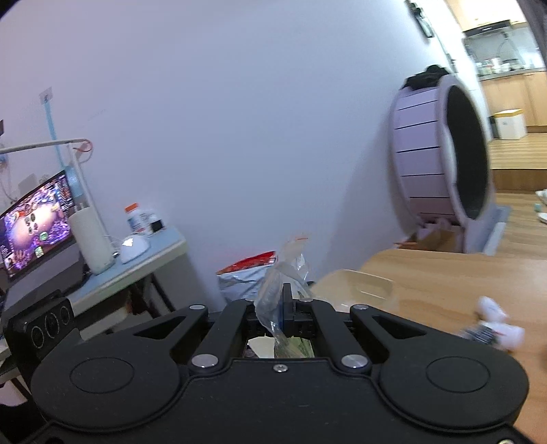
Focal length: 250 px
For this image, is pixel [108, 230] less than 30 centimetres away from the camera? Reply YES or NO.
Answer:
NO
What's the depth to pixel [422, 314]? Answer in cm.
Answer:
29.1 centimetres
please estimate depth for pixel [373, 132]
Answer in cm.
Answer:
105.0 centimetres
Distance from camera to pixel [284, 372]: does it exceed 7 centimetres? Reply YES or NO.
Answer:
NO
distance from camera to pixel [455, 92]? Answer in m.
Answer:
0.885 metres
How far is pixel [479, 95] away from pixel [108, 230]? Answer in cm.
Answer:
322.1 centimetres
